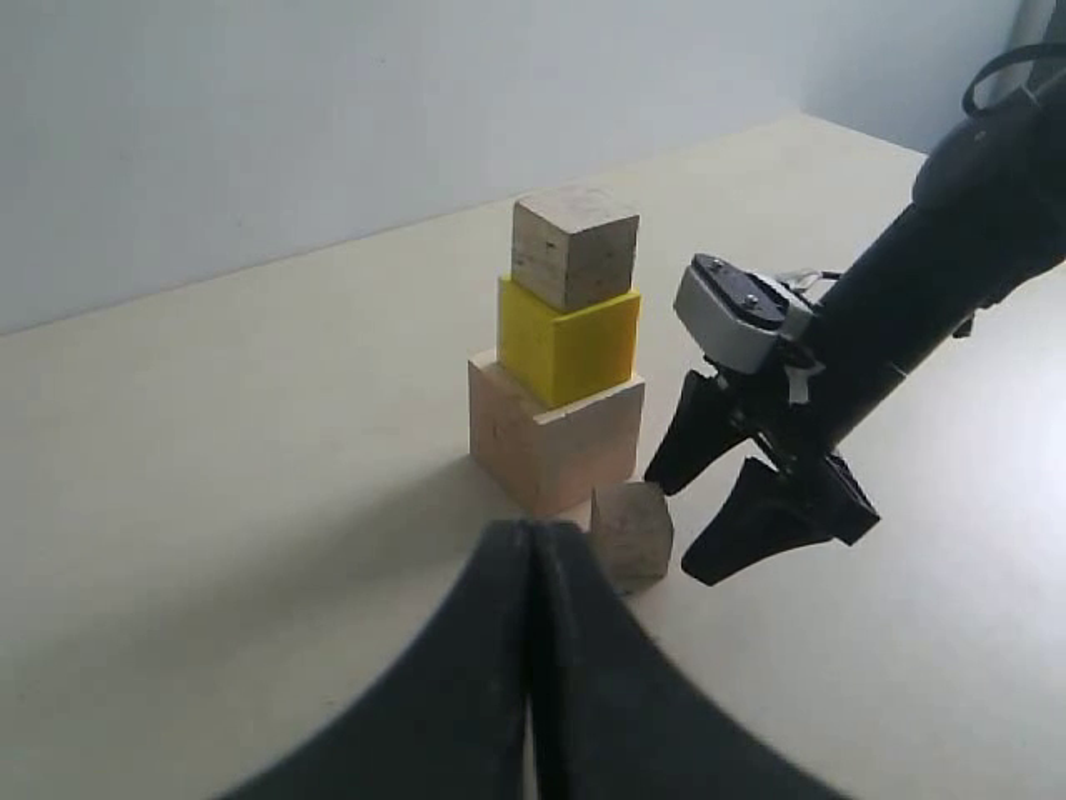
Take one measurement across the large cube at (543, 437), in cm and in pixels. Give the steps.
Actual span ≈ 10.8 cm
Opposite edges: (471, 425), (635, 454)
Span in the image = √((635 - 471)² + (454 - 425)²) = 167 px
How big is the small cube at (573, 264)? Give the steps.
Actual span ≈ 7.0 cm
Opposite edges: (572, 311), (577, 188)
Span in the image = √((577 - 572)² + (311 - 188)²) = 123 px
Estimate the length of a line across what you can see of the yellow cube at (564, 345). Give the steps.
Actual span ≈ 8.1 cm
Opposite edges: (499, 339), (633, 353)
Span in the image = √((633 - 499)² + (353 - 339)²) = 135 px
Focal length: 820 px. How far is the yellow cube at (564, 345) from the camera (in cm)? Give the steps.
Depth = focal length · actual span / span in the image = 820 · 8.1 / 135 = 49.2 cm
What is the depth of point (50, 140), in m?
0.614
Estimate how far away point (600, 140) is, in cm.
94.5
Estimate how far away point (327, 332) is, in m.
0.679
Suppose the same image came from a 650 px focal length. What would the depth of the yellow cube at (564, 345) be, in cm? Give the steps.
Depth = focal length · actual span / span in the image = 650 · 8.1 / 135 = 39.0 cm
